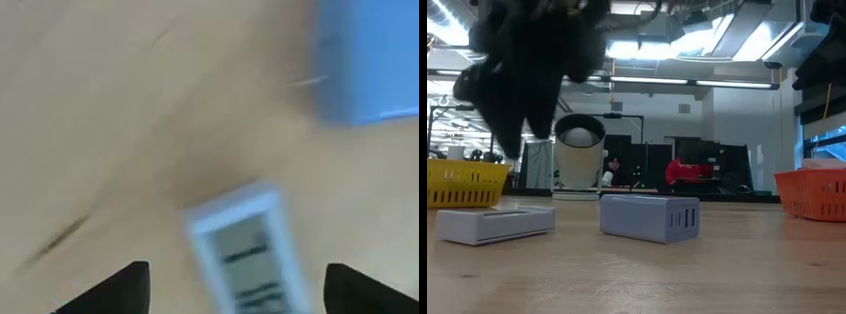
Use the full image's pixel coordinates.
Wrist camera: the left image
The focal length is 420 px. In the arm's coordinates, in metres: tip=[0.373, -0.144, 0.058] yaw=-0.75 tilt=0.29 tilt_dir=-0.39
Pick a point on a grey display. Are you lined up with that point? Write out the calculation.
Grey display: at (250, 268)
Going straight down, the gripper lands at: (187, 224)
Error right in the image ≈ 0.022 m
Error up in the image ≈ -0.016 m
Image right, in the arm's axes = (cos(yaw), sin(yaw)) = (cos(-0.75), sin(-0.75)) = (0.732, -0.682)
Image up, in the arm's axes = (-sin(yaw), cos(yaw)) = (0.682, 0.732)
Move = error right × image right + error up × image up = 0.022 × (0.732, -0.682) + (-0.016) × (0.682, 0.732) = (0.005, -0.027) m
Target = tip + move = (0.373, -0.144) + (0.005, -0.027) = (0.378, -0.171) m
Length of the move = √(0.005² + (-0.027)²) = 0.027 m
Lined up (within 0.02 m)? 0.027 ≥ 0.02, so no
